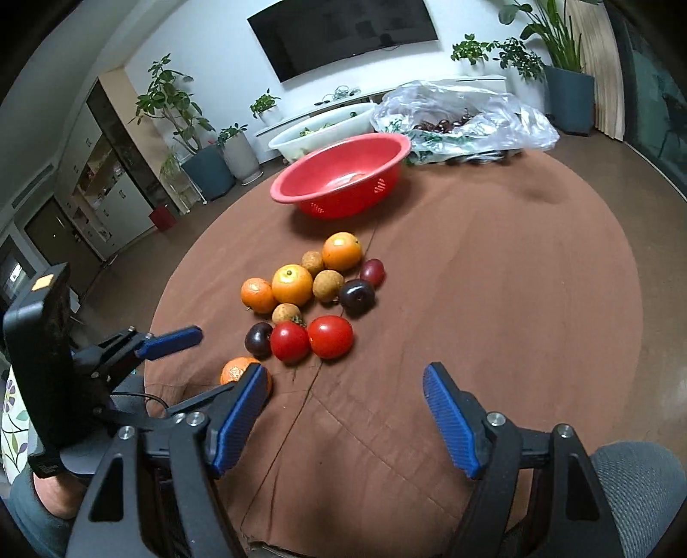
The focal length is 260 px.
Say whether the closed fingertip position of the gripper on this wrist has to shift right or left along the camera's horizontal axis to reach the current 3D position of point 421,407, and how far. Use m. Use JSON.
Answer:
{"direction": "right", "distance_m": 0.046}

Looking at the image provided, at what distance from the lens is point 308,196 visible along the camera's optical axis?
25.9cm

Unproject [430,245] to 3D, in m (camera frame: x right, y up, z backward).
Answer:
(0.080, 0.049, -0.235)

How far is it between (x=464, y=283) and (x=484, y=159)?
231 mm

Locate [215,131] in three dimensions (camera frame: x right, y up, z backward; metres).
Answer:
(-1.242, 1.608, -1.930)

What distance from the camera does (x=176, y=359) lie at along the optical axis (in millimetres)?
260

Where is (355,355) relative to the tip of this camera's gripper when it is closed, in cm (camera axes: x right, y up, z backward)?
(0.7, -0.5, -6.0)

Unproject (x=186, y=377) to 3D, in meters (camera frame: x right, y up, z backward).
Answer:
(-0.168, -0.084, -0.235)

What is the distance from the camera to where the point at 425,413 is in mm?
145

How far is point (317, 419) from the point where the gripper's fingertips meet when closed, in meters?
0.06

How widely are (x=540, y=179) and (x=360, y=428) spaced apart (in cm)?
35.1

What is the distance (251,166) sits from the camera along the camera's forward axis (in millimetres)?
2099

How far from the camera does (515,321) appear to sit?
0.520ft

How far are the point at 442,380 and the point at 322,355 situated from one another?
0.10m

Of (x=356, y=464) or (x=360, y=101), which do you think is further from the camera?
(x=360, y=101)

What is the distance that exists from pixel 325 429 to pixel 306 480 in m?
0.04

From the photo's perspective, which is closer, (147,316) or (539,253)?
(539,253)

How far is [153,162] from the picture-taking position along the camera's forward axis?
6.879ft

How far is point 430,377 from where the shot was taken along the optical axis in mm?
107

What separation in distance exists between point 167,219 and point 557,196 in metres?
3.38

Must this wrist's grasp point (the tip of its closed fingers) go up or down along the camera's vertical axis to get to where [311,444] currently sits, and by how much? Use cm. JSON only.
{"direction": "down", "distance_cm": 6.0}

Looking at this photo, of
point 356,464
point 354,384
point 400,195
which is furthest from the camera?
point 400,195

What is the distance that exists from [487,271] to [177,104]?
9.297ft

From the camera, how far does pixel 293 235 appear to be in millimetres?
333

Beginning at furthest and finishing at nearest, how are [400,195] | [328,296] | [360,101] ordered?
[360,101] > [400,195] > [328,296]

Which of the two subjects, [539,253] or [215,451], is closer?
[215,451]

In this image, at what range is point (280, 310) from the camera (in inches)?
8.34
